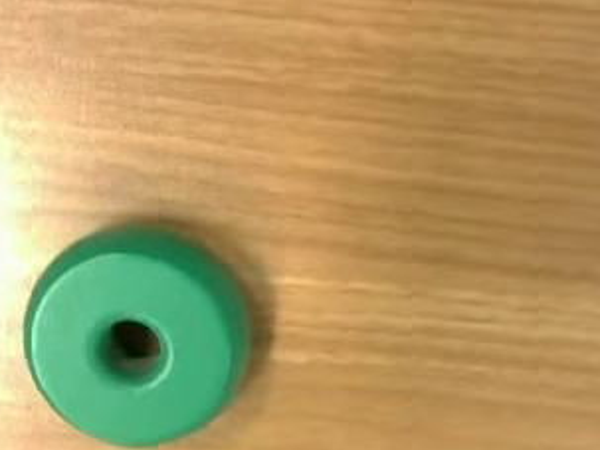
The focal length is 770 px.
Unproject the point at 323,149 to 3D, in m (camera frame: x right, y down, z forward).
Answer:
(0.006, -0.020, 0.202)

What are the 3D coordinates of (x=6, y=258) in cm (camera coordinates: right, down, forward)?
(-8.0, 0.9, 20.8)

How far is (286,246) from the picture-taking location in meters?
0.207

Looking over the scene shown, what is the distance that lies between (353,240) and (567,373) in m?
0.070

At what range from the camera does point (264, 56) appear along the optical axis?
0.197 metres

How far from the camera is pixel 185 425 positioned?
0.195 m

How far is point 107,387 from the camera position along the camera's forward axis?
0.635 ft

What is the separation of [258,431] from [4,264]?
0.277 feet

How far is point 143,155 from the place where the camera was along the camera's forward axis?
20.2 cm

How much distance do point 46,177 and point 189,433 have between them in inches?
3.04

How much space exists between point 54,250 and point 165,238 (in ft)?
0.113

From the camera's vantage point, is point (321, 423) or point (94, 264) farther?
point (321, 423)

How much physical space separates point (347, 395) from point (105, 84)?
0.350 ft

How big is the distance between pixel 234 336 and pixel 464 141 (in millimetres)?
77

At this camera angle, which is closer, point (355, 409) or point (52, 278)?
point (52, 278)

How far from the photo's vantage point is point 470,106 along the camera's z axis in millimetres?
200

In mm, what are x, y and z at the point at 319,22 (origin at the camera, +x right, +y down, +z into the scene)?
(5, -51, 195)

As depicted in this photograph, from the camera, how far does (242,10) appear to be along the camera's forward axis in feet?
0.639

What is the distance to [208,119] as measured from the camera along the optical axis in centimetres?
20.0

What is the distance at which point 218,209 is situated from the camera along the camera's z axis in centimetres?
20.5
